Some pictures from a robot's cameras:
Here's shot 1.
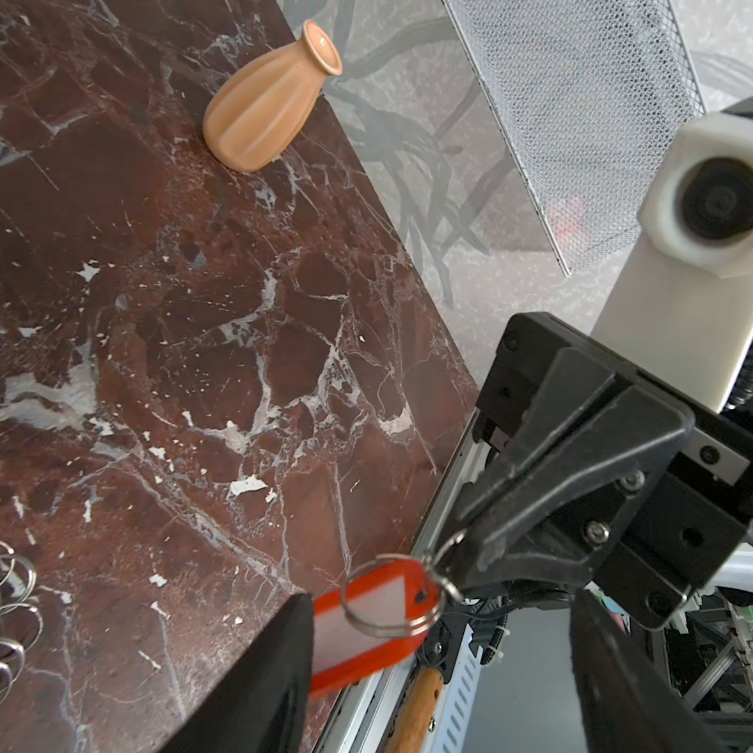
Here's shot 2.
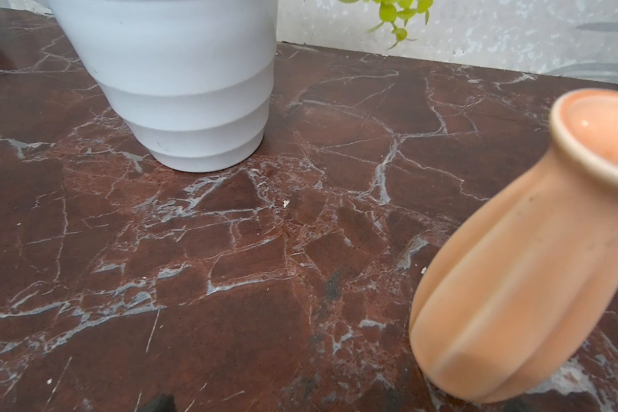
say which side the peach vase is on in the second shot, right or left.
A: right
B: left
A
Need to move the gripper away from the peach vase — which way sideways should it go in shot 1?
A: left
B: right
B
